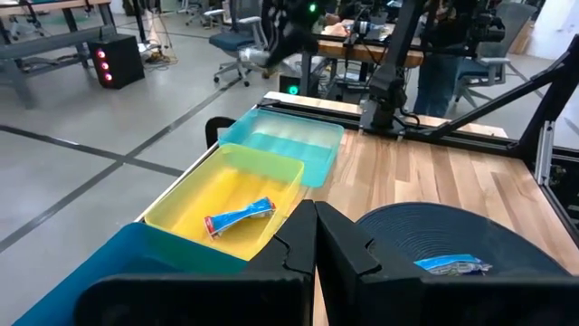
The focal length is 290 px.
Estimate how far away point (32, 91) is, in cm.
288.7
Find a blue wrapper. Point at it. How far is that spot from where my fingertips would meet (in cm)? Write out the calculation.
Where the fingertips would meet: pixel (318, 216), depth ≈ 11.0 cm
Blue wrapper: pixel (260, 209), depth ≈ 53.7 cm
Ahead = object depth - fingertip depth = 53.7 - 11.0 = 42.7 cm
Right of the fingertips ≈ -6.7 cm
Down from the fingertips ≈ 6.2 cm
Total distance = √(ahead² + right² + down²) = √(42.7² + (-6.7)² + 6.2²) = 43.7 cm
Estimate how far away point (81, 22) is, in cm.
332.0
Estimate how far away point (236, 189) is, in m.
0.62
